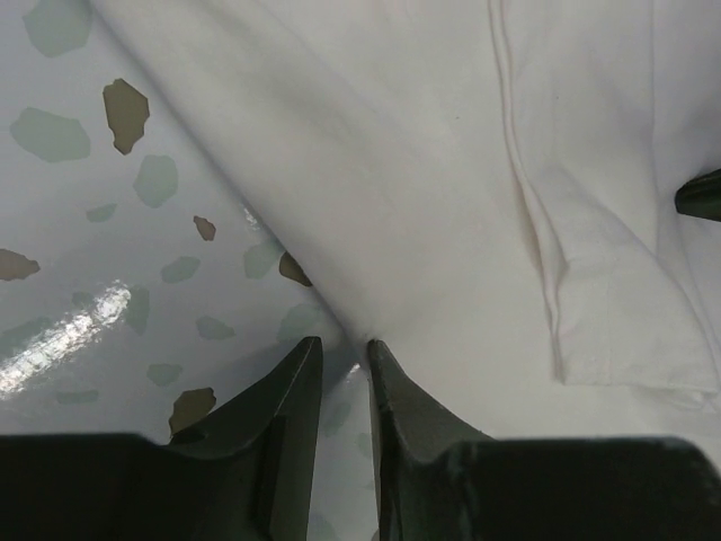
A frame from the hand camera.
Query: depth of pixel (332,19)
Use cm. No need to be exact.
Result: Estimated at 14 centimetres.
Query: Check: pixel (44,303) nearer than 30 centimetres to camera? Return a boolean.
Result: true
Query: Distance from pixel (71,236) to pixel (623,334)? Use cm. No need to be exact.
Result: About 20 centimetres, straight-line.
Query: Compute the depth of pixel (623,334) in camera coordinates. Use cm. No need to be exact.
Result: That's 17 centimetres.
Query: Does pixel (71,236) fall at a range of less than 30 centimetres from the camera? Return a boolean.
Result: true
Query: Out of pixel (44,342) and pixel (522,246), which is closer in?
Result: Pixel (44,342) is nearer.
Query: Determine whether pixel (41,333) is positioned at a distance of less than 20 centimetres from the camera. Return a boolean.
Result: true
